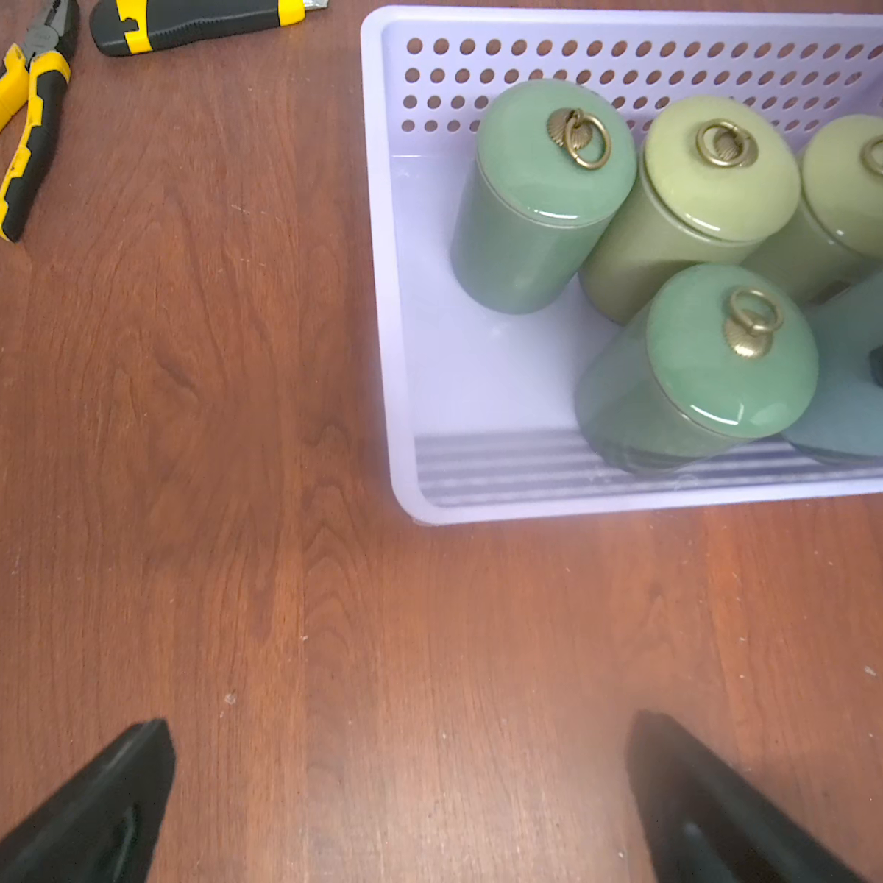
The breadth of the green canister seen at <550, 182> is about 0.072m.
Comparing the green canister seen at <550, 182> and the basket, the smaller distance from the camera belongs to the green canister.
